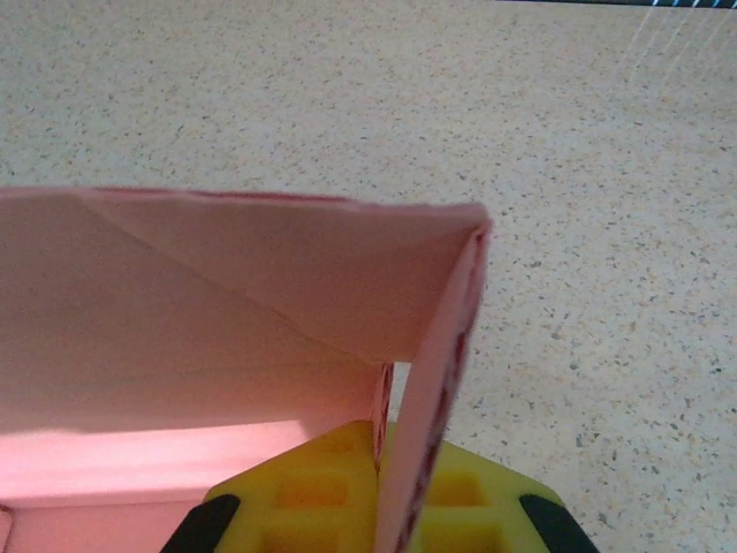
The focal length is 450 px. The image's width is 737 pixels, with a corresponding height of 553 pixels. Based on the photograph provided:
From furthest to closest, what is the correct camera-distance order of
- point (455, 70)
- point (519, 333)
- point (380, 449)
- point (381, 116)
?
point (455, 70), point (381, 116), point (519, 333), point (380, 449)

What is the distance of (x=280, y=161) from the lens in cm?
29.0

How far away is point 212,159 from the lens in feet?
0.948

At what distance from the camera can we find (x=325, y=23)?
373 millimetres

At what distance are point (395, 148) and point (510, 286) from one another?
4.77 inches

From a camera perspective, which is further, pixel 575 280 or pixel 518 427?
pixel 575 280

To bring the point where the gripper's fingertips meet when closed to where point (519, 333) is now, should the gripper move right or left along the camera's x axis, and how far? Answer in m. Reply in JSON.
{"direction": "right", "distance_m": 0.076}

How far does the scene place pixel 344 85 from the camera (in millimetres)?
331

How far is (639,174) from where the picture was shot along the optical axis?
0.295 m

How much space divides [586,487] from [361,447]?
0.163 m

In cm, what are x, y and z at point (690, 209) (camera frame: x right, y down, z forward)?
(20.2, -4.5, 28.1)

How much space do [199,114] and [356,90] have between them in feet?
0.369

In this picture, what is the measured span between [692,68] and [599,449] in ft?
1.082

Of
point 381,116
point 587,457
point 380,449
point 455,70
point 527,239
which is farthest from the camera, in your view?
point 455,70

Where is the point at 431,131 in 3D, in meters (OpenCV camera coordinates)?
(0.042, -0.102, 0.309)

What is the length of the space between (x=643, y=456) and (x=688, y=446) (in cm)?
2.3

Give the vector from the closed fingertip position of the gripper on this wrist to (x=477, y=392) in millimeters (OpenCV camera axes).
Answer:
(50, 19, 123)

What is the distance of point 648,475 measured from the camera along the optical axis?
20.0 centimetres

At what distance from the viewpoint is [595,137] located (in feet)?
1.025

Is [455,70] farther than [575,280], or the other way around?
[455,70]

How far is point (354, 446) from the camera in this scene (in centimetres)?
8.0

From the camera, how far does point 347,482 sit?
68mm

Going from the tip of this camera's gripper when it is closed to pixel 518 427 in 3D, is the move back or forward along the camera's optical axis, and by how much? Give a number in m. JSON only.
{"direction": "forward", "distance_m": 0.115}

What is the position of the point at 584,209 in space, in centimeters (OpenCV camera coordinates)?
(13.3, -4.5, 27.8)

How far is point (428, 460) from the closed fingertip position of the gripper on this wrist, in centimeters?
4.5

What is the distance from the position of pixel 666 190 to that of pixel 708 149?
59mm

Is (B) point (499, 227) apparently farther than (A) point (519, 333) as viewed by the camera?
Yes
